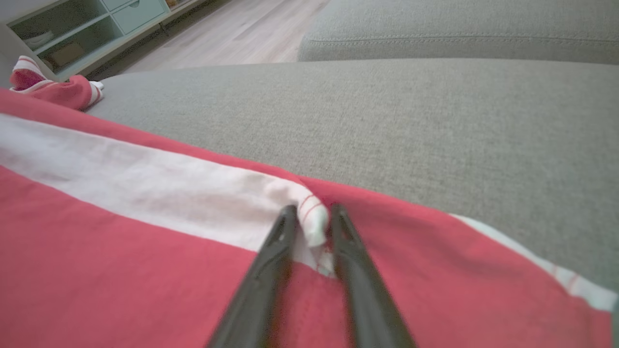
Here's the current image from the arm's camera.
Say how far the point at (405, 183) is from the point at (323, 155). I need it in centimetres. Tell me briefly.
About 5.1 cm, straight-line.
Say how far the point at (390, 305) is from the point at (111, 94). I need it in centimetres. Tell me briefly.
It's about 43.3 cm.
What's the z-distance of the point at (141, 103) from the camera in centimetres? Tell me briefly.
It's roughly 27.1 cm from the lens.
